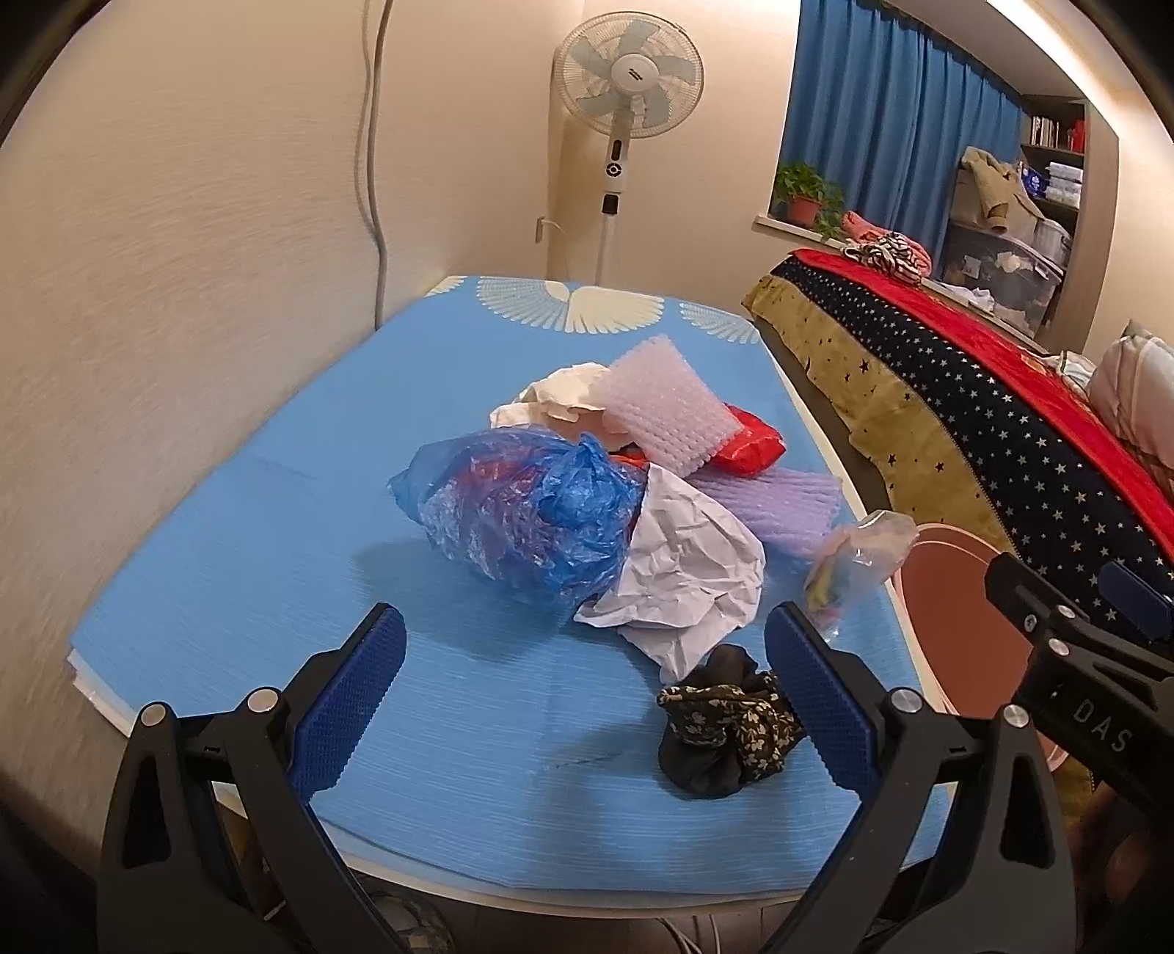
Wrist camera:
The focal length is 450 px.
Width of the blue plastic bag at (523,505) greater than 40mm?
yep
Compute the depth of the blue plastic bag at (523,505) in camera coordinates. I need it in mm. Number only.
175
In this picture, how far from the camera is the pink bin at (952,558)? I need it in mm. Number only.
322
